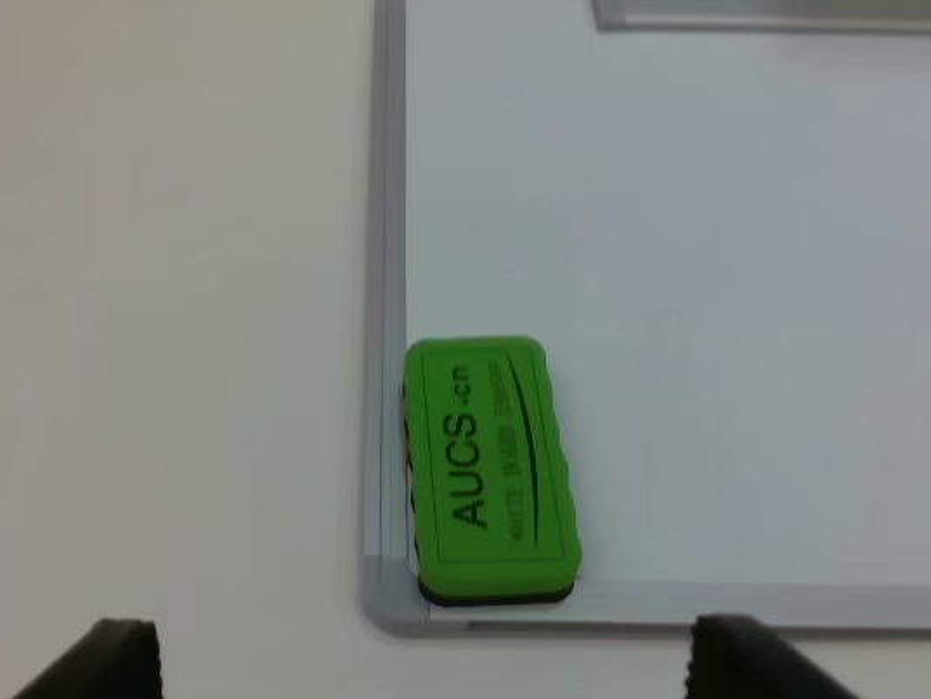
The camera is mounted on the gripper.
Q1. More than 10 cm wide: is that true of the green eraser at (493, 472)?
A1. no

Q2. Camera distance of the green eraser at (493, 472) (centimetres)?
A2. 39.6

